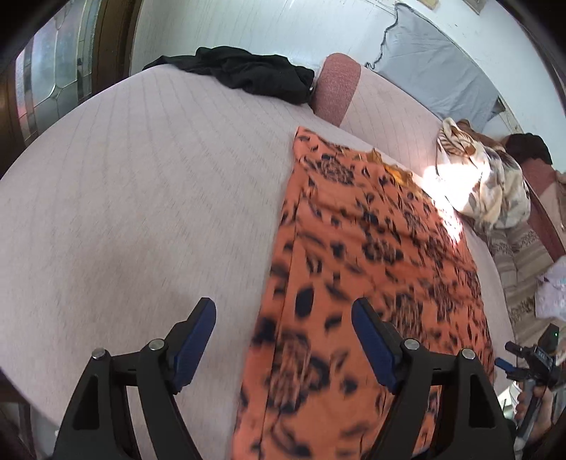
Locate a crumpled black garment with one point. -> (x=248, y=76)
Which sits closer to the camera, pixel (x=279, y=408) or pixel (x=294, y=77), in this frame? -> Pixel (x=279, y=408)
